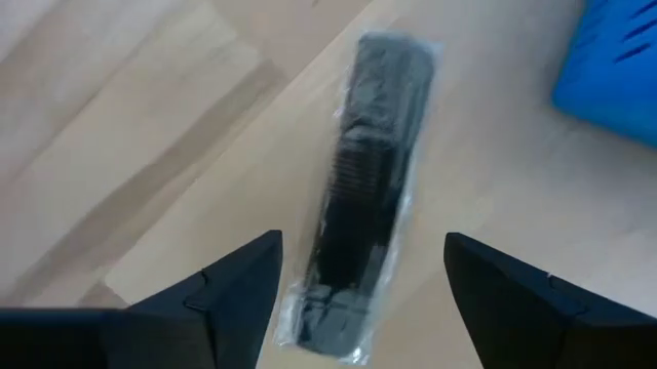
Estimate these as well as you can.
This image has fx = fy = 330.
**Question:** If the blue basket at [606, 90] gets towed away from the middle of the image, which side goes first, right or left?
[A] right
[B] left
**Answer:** A

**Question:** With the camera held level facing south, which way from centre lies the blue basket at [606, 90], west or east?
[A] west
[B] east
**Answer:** A

